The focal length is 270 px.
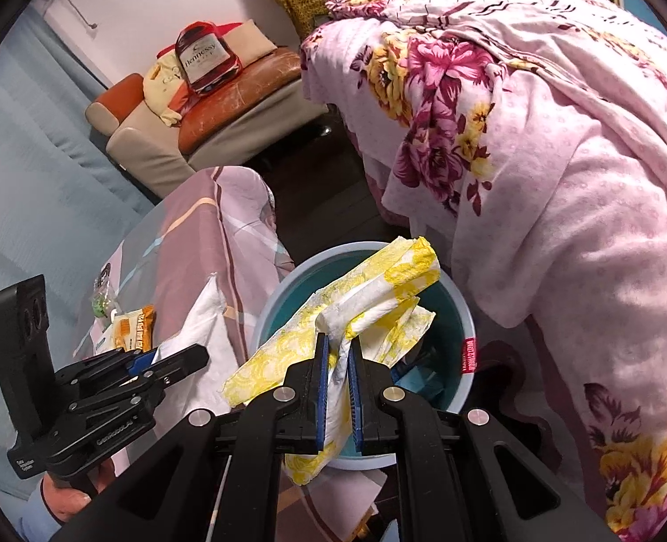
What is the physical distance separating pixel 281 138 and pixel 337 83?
0.763 metres

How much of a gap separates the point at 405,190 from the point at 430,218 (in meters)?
0.050

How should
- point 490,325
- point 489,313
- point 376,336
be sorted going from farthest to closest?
point 490,325 > point 489,313 > point 376,336

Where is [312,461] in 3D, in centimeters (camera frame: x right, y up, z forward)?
(-1.0, -9.1, 10.7)

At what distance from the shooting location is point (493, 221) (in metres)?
0.181

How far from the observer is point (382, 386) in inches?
3.19

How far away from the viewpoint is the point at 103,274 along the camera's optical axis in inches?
19.45

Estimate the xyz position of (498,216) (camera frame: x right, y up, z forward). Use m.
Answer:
(0.123, 0.041, 0.174)

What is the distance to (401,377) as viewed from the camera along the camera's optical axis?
373 millimetres

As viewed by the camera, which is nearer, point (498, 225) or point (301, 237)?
point (498, 225)

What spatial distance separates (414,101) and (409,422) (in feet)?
0.895

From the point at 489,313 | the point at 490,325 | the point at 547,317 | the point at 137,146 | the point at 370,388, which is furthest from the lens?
the point at 137,146

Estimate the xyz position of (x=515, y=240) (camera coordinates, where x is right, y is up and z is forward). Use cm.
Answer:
(13.2, 2.3, 16.5)

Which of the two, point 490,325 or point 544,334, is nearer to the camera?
point 544,334

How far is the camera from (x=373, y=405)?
7.2cm

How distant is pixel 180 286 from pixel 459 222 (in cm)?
33.0

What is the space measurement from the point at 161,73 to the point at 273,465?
1640 millimetres

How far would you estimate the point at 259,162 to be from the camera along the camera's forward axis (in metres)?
1.191

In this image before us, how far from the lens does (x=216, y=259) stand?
32.5 centimetres

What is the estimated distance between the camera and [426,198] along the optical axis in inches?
11.62

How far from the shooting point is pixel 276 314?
312mm

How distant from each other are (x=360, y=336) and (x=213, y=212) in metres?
0.347

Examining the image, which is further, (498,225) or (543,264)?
(498,225)
